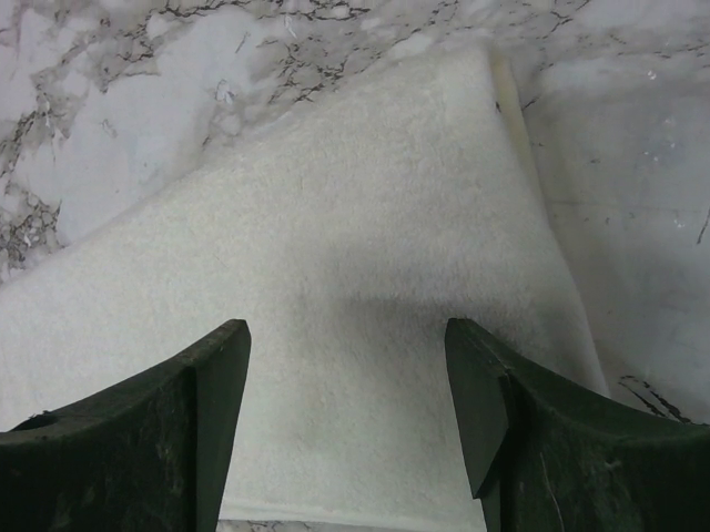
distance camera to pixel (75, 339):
304mm
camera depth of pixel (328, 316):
180mm
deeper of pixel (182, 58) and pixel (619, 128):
pixel (182, 58)
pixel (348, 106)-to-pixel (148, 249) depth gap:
78mm
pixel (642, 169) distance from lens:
116mm
